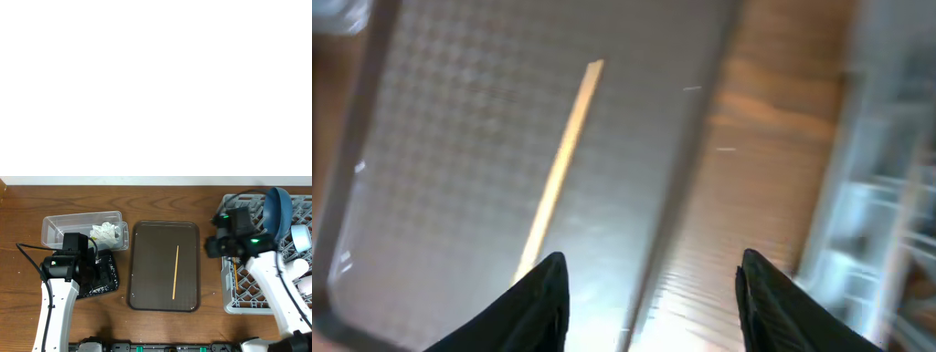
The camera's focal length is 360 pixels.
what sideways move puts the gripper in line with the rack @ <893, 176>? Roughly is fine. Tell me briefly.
16 cm right, more or less.
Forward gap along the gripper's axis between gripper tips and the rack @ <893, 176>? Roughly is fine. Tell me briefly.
That'd be 14 cm.
